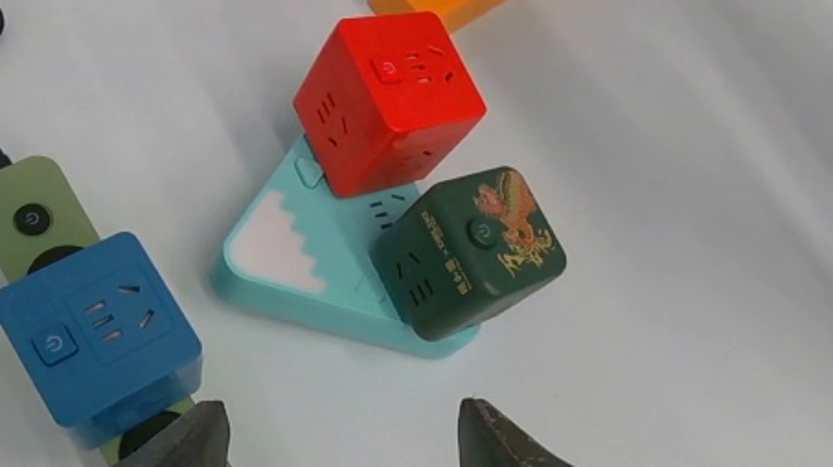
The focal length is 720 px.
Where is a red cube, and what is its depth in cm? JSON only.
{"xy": [388, 98], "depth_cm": 31.2}
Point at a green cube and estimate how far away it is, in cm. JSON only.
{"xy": [475, 245], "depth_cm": 30.2}
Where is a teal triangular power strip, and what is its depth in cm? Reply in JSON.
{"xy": [295, 261], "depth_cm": 34.4}
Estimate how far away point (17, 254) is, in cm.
33.3
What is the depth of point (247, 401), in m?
0.36
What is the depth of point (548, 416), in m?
0.39
